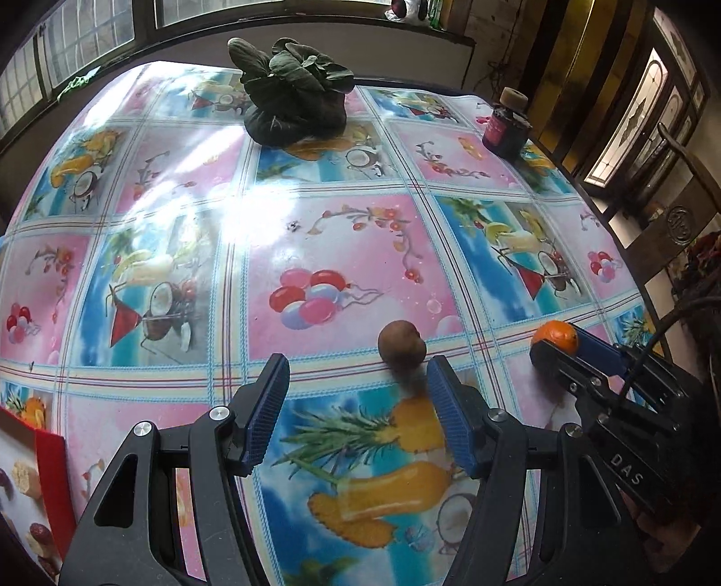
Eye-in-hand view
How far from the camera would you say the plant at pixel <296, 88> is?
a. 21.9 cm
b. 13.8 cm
a. 21.9 cm
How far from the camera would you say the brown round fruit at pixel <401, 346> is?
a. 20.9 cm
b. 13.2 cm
b. 13.2 cm
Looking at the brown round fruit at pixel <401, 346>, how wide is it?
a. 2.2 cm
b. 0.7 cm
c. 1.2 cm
a. 2.2 cm
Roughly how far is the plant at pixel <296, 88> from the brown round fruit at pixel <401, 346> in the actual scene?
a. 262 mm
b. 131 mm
a. 262 mm
